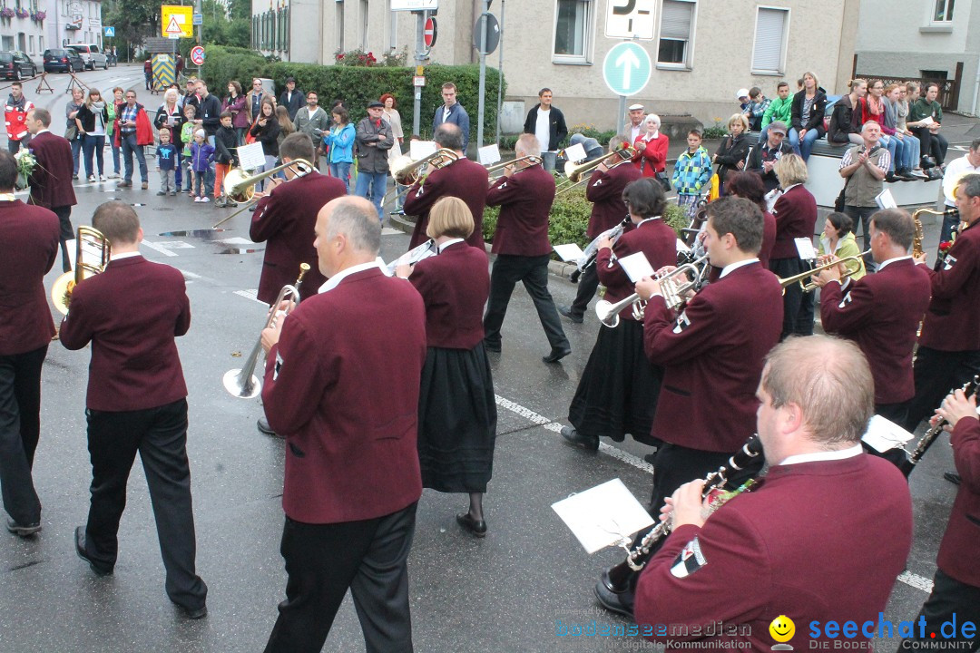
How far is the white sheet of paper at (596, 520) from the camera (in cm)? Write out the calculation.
Opposite edges: (586, 489), (628, 542)
True size ≈ 21.2 cm
Size in pixels = √((628 - 586)² + (542 - 489)²) = 68 px
Focal length ≈ 920 px
Depth = focal length × true size / size in pixels = 920 × 21.2 / 68 = 286.8 cm
